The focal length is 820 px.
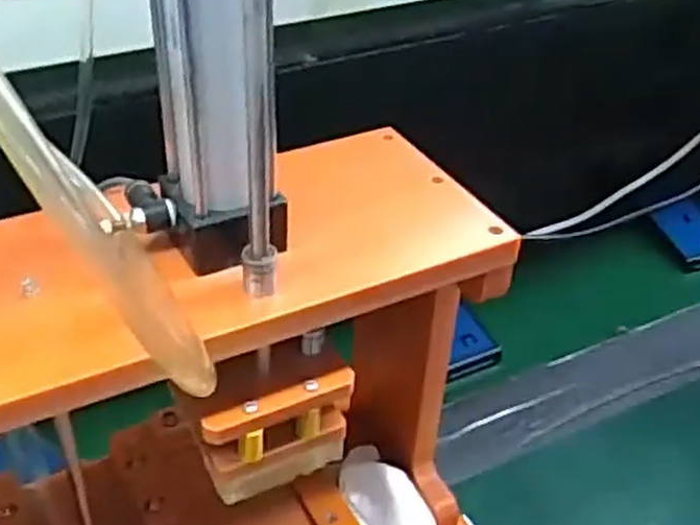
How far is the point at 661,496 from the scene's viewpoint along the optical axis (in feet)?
2.35

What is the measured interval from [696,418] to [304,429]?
0.54 meters

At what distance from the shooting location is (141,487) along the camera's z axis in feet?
1.64

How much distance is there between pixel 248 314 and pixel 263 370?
52 millimetres

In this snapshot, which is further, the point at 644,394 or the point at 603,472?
the point at 644,394

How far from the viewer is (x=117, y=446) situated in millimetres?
536

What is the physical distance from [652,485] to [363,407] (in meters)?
0.31

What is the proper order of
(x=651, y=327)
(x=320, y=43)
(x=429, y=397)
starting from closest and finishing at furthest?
(x=429, y=397), (x=651, y=327), (x=320, y=43)

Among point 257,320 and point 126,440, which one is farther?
point 126,440

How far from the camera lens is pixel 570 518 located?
2.260 ft

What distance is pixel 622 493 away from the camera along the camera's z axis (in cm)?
71.1

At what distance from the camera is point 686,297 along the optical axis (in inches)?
38.42

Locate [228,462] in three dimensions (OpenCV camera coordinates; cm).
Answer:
(-5.6, 9.2, 37.5)

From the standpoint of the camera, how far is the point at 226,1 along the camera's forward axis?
0.999 ft

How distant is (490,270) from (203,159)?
5.91 inches

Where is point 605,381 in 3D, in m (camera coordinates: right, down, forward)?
(0.254, 0.119, 0.831)

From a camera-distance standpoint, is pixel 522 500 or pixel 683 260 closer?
pixel 522 500

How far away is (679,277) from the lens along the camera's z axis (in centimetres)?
99.5

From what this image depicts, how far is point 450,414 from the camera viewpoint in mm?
791

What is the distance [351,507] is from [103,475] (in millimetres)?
156

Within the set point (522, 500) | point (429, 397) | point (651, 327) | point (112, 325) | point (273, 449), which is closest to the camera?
point (112, 325)

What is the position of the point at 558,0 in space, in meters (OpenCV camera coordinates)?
(0.428, -0.538, 1.720)

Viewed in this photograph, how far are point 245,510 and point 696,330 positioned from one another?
59.6cm
